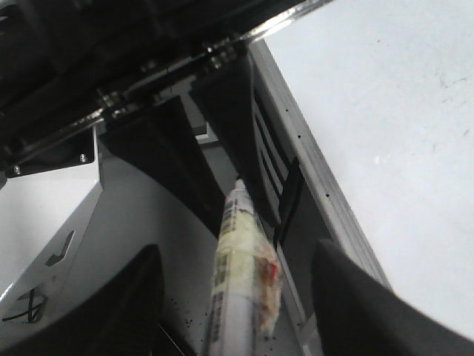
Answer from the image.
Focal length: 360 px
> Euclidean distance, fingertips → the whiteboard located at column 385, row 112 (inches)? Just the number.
8.5
